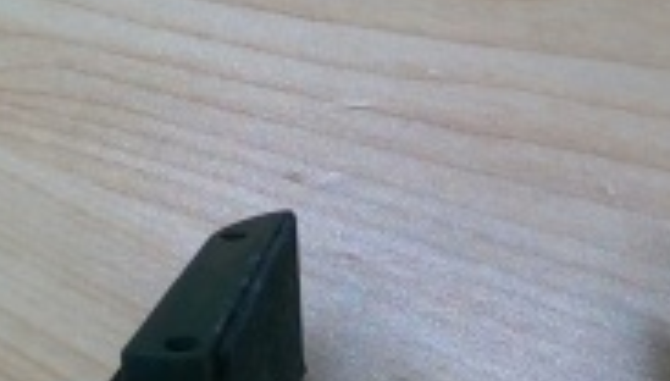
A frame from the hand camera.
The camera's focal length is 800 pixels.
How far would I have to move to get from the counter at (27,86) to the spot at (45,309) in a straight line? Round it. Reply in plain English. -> My estimate is 4 centimeters.
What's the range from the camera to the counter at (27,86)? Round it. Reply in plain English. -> I'd estimate 14 centimeters.
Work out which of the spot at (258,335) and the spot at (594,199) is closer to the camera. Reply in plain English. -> the spot at (258,335)
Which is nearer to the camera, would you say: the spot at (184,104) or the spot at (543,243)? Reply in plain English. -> The spot at (543,243) is nearer the lens.
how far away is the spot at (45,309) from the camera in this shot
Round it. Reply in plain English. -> Close to 12 centimeters.
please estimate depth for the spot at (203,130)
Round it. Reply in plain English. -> Somewhere near 14 centimeters.
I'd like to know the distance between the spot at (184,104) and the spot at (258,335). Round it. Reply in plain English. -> Close to 7 centimeters.
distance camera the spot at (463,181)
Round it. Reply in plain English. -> Estimated at 13 centimeters.
